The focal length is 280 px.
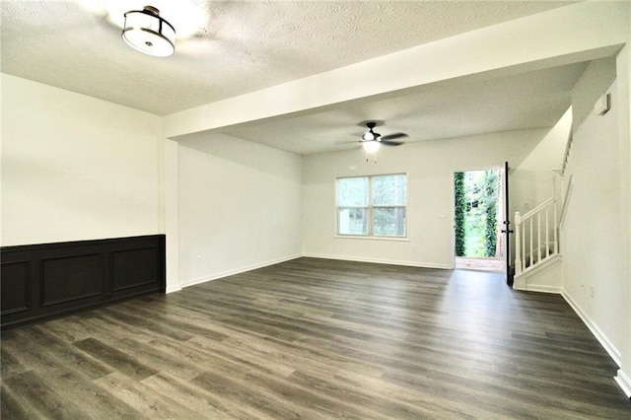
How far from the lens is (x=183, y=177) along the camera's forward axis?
4781 millimetres

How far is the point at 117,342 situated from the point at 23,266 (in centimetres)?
158

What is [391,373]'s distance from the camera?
7.34ft

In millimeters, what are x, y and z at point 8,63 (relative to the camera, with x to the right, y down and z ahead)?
(-3144, -1499, 2846)

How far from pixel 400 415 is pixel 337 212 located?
5912mm

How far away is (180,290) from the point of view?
459cm

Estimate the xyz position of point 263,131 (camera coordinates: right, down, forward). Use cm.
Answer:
(-100, -151, 536)

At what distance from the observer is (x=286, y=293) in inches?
174

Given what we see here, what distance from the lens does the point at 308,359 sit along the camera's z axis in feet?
8.07

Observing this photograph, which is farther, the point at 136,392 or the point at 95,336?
the point at 95,336

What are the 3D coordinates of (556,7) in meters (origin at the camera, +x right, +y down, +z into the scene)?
(1.78, -1.50, 2.05)

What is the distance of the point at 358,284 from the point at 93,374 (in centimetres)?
369

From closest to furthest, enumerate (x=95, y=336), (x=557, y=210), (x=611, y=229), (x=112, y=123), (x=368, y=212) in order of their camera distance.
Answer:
(x=611, y=229) < (x=95, y=336) < (x=112, y=123) < (x=557, y=210) < (x=368, y=212)

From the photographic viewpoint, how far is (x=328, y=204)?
7621 millimetres

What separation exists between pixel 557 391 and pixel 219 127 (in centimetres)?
439

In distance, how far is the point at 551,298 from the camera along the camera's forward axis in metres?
4.06

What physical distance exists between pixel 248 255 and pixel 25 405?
14.0 ft

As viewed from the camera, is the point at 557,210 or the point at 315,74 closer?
the point at 315,74

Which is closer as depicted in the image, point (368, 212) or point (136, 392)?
point (136, 392)

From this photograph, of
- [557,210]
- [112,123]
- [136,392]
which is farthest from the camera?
[557,210]

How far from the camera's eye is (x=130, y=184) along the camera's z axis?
13.7 ft

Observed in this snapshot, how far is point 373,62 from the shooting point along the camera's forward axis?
2771 mm

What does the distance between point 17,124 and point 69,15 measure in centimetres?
188
